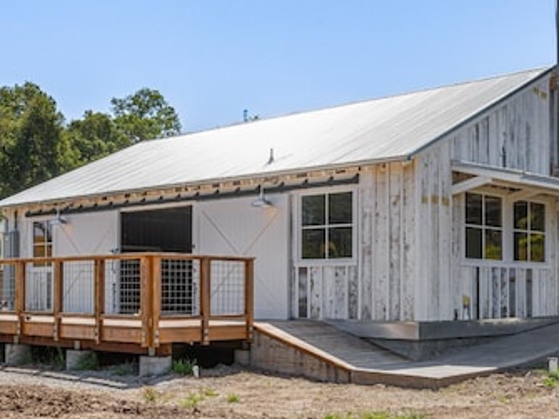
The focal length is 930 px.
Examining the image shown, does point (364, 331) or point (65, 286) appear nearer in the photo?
point (364, 331)

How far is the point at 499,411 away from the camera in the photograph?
8.66m

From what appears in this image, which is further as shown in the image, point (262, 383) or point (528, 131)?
point (528, 131)

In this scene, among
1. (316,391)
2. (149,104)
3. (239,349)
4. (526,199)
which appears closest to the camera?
(316,391)

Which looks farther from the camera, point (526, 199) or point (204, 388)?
point (526, 199)

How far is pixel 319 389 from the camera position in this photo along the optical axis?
34.6 ft

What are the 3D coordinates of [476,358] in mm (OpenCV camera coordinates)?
(2558, 1924, 12080)

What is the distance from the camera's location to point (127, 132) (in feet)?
166

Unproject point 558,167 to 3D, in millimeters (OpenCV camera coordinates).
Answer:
(4682, -698, 15411)

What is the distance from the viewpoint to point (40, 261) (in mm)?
13252

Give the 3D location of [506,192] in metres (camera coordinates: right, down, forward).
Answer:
(3.53, -0.26, 14.30)

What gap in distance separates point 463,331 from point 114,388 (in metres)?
5.02

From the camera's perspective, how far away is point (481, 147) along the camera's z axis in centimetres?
1376

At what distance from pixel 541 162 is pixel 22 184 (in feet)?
99.9

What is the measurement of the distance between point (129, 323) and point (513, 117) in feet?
22.2

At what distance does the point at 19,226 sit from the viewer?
64.9ft

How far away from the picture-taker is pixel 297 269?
13.8 metres

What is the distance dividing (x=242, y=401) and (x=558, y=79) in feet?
28.4

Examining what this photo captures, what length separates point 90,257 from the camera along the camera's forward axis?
12.0 meters

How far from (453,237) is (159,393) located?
492 cm

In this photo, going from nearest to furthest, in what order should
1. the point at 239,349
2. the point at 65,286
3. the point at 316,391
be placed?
1. the point at 316,391
2. the point at 239,349
3. the point at 65,286

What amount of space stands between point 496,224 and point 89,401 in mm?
7212

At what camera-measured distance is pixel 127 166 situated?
19.5 m
